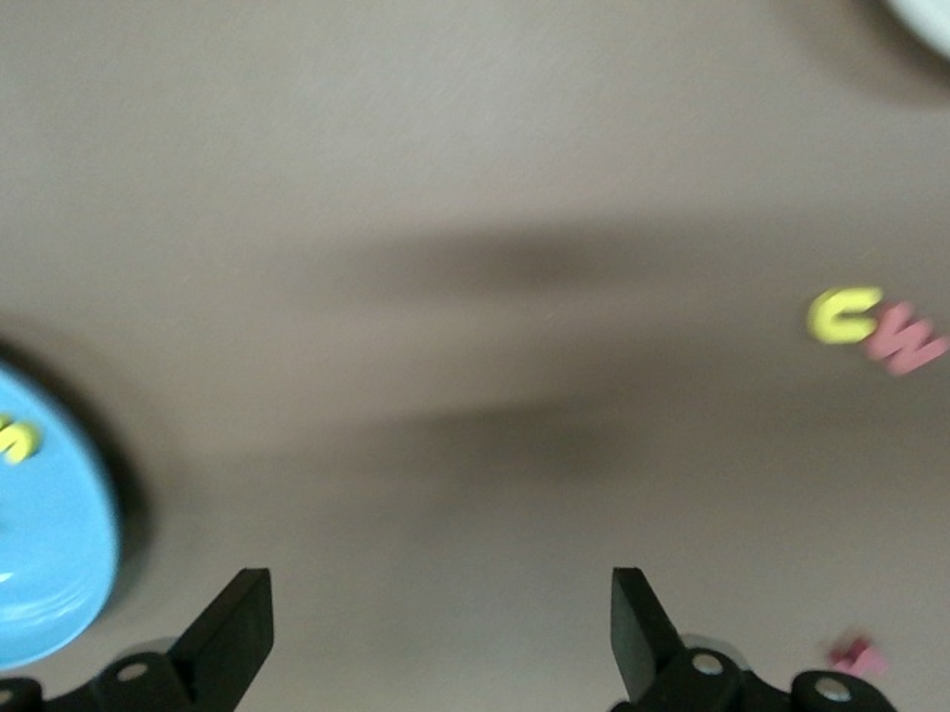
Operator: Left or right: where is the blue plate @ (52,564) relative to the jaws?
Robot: left
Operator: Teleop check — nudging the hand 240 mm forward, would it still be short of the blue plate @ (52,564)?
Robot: no
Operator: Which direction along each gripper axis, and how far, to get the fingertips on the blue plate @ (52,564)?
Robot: 221 mm to the left, 60 mm down, 140 mm forward
